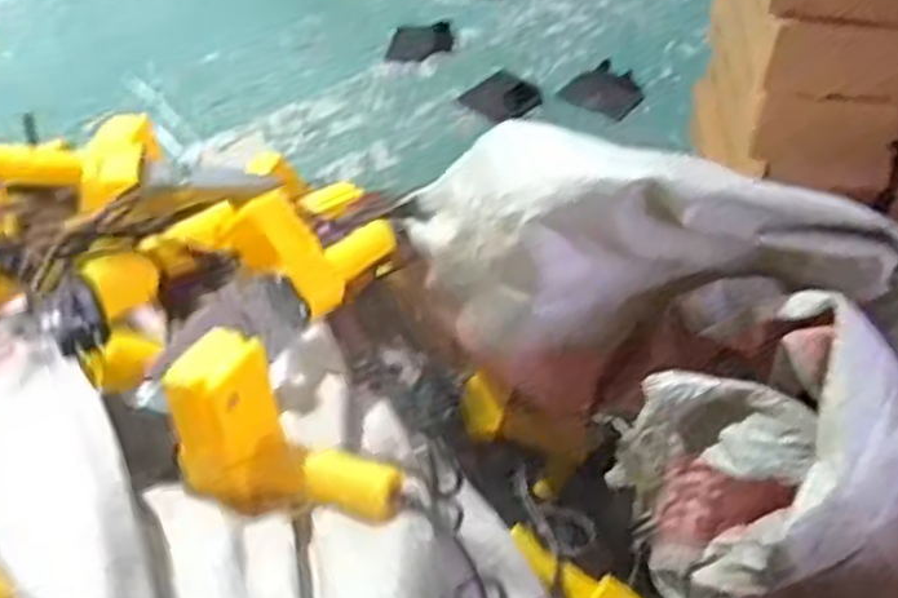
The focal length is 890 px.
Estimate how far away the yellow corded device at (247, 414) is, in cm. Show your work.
Endpoints: (193, 343), (387, 520)
Real span ≈ 16.8 cm
Span in pixels = sqrt((387 - 193)^2 + (520 - 343)^2) = 263 px
Distance from the camera = focal length * real span / span in pixels = 890 * 16.8 / 263 = 56.9 cm
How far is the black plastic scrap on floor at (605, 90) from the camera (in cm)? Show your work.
Endpoints: (555, 94), (644, 98)
Real span ≈ 15.7 cm
Span in pixels = sqrt((644 - 555)^2 + (98 - 94)^2) = 89 px
Distance from the camera = focal length * real span / span in pixels = 890 * 15.7 / 89 = 157.0 cm
